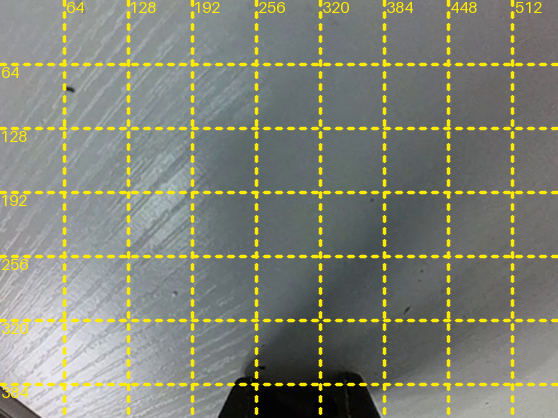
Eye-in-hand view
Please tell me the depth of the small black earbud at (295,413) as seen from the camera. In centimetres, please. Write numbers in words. nine centimetres
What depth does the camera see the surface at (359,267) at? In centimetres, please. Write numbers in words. eight centimetres
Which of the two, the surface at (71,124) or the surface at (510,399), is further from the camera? the surface at (510,399)
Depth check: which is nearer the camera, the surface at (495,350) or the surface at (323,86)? the surface at (323,86)
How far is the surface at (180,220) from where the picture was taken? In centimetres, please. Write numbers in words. eight centimetres
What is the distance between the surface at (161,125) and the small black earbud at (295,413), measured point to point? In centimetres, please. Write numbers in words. seven centimetres
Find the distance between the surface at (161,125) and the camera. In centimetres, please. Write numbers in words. seven centimetres
